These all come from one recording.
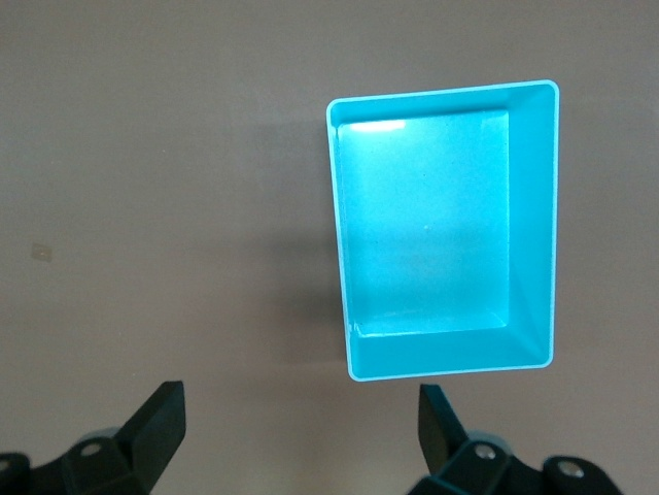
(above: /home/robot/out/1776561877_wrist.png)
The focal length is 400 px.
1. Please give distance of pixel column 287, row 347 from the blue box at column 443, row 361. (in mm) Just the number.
216
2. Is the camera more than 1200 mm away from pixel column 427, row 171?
No
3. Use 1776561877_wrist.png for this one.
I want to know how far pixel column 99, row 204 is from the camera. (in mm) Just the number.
536
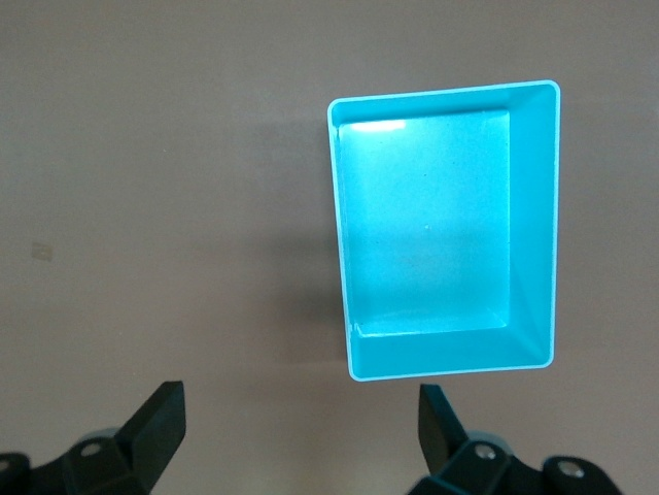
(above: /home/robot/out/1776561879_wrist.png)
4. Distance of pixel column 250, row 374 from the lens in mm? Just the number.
578
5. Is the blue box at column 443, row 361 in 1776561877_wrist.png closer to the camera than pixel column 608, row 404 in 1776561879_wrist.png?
Yes
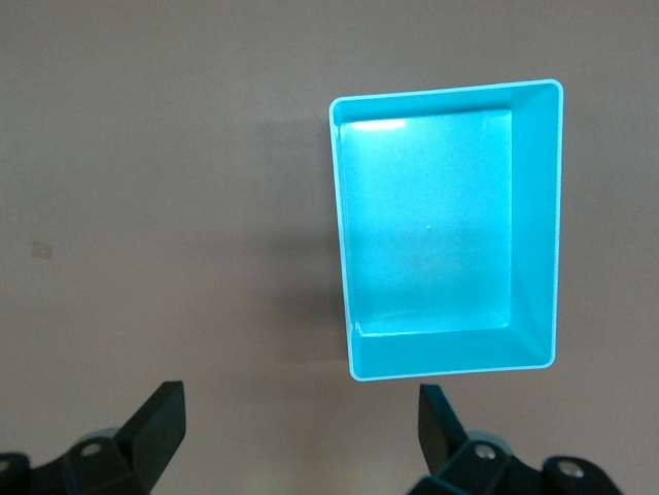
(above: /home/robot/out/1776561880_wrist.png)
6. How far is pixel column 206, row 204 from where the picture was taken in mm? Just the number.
533
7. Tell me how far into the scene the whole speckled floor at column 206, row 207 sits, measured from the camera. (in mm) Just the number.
533
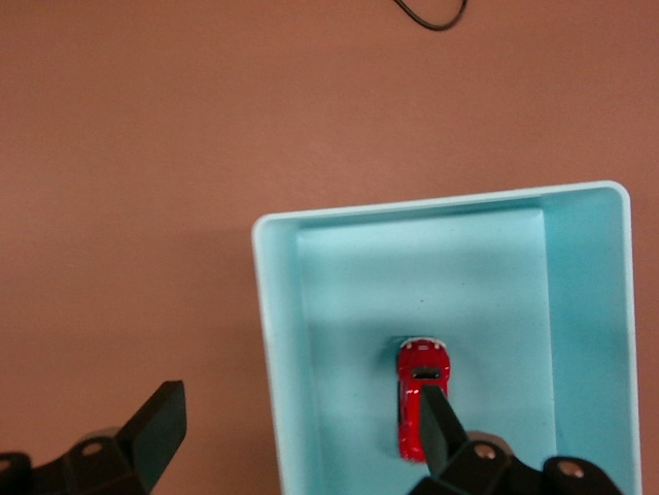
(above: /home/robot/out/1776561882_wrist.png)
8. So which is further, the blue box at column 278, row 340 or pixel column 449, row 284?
pixel column 449, row 284
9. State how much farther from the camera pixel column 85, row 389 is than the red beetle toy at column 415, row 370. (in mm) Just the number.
69
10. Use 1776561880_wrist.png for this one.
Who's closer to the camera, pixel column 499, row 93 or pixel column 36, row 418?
pixel column 499, row 93
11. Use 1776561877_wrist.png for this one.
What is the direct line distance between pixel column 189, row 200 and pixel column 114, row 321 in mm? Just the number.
208
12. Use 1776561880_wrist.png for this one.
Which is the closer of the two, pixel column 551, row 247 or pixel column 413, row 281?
pixel column 551, row 247
